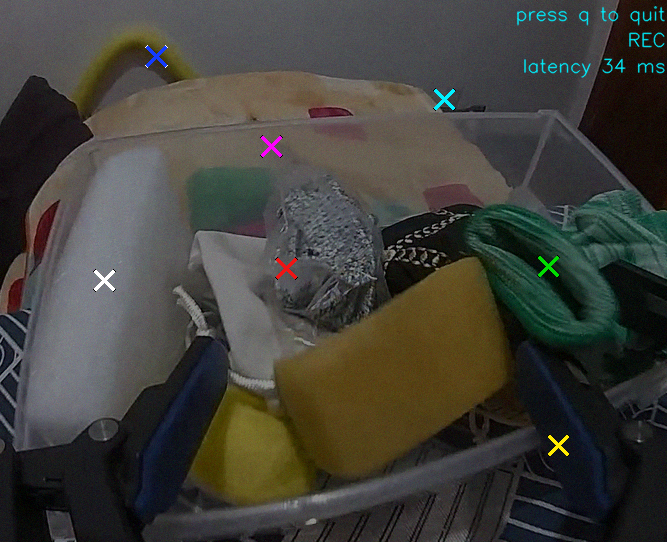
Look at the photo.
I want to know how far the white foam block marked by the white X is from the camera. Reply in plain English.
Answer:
The white foam block marked by the white X appears at a camera distance of 11.3 cm.
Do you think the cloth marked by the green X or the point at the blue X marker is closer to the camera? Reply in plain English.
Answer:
The cloth marked by the green X and the point at the blue X marker differ in depth, and the closer of them is the cloth marked by the green X.
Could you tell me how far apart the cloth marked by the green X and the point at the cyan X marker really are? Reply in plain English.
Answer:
Measured in 3D, the distance from the cloth marked by the green X to the point at the cyan X marker is 180.9 cm.
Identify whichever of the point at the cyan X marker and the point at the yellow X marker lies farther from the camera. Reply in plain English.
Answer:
Between the point at the cyan X marker and the point at the yellow X marker, the greater distance from the camera belongs to the point at the cyan X marker.
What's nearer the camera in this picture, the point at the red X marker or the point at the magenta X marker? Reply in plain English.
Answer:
Of the point at the red X marker and the point at the magenta X marker, the camera is closer to the point at the red X marker.
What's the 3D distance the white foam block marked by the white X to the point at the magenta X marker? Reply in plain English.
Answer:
The 3D distance between the white foam block marked by the white X and the point at the magenta X marker comes to 10.6 cm.
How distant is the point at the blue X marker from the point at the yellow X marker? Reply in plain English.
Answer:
A string stretched from the point at the yellow X marker to the point at the blue X marker would measure 148.1 cm.
